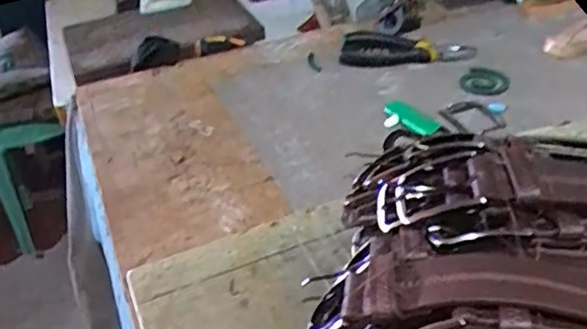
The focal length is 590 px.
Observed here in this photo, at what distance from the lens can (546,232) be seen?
1.107 ft

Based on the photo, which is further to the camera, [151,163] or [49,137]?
[49,137]

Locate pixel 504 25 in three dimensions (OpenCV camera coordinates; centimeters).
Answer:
(27.6, -18.2, 77.3)

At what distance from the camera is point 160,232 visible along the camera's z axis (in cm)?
48.9

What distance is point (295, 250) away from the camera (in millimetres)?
436

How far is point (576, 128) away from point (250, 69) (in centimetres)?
37.1

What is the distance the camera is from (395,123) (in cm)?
59.6

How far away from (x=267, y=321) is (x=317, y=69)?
388mm

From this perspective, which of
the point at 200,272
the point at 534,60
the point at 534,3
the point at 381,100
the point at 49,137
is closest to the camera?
the point at 200,272

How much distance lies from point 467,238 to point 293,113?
32.7cm

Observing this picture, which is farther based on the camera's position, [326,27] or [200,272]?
[326,27]

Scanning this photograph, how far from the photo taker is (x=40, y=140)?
169.3 centimetres

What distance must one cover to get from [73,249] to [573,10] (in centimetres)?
72.1

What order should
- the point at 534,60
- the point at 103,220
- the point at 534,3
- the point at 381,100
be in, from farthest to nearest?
the point at 534,3 → the point at 534,60 → the point at 381,100 → the point at 103,220

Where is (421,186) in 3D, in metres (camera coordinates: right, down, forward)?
(0.082, 0.014, 0.378)

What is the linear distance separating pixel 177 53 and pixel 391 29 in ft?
0.895

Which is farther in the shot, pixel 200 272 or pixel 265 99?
pixel 265 99

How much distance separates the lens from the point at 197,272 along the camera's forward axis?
42.2 cm

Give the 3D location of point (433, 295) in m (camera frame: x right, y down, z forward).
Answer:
(0.070, 0.066, 0.296)

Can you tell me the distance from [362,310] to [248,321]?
0.347ft

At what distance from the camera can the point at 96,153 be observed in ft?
1.953

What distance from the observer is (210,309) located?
394mm

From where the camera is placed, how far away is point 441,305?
0.950 feet
